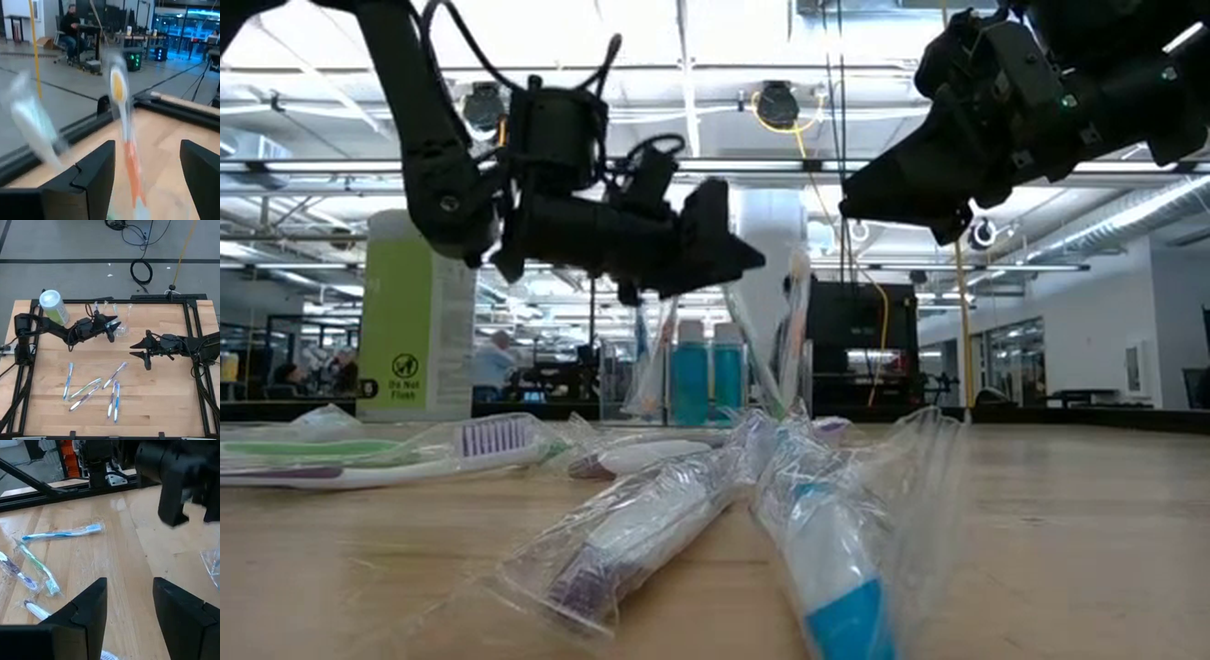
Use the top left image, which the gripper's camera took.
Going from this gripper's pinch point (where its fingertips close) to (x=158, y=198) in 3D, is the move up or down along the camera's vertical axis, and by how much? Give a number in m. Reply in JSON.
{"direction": "down", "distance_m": 0.099}

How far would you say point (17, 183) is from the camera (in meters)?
0.27

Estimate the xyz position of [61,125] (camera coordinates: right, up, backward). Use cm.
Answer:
(-48.8, -16.2, -210.2)

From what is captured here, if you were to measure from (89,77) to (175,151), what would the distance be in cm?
359.9

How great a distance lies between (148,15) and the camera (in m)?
4.97

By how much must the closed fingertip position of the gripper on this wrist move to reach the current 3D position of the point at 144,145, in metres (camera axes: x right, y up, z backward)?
(0.046, -0.048, -0.268)

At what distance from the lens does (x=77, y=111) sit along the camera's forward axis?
246.0 cm

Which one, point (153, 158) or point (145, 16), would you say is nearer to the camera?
point (153, 158)

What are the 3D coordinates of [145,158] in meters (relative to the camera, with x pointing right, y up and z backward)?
(0.063, -0.084, -0.339)

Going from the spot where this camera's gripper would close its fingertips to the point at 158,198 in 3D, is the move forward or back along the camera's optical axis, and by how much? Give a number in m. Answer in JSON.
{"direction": "forward", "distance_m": 0.151}

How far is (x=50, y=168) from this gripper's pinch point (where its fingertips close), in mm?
235

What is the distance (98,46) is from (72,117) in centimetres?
255.0

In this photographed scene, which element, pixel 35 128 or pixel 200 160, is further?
pixel 35 128

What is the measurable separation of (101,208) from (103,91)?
3118 mm

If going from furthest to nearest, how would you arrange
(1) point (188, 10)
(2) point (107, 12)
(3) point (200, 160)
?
(1) point (188, 10), (2) point (107, 12), (3) point (200, 160)

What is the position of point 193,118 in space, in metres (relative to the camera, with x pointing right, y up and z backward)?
(0.207, -0.020, -0.473)

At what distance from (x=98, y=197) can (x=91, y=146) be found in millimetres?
293

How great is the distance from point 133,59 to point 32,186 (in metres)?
4.50

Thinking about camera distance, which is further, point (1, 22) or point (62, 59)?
point (1, 22)

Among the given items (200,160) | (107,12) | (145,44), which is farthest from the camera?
(145,44)

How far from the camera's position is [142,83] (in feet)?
12.12

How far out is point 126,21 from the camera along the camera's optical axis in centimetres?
461.0

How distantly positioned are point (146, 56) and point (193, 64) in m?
1.27

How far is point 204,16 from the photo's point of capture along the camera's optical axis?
15.239ft

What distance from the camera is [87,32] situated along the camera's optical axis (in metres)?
4.15

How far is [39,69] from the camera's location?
4120mm

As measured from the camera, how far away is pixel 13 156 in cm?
160.1
